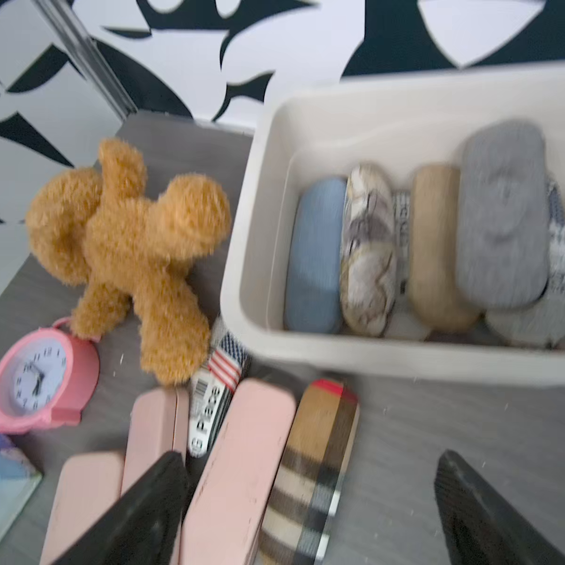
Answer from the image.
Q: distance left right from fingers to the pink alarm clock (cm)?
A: 31.9cm to the left
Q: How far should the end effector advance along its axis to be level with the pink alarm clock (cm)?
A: 22.4cm
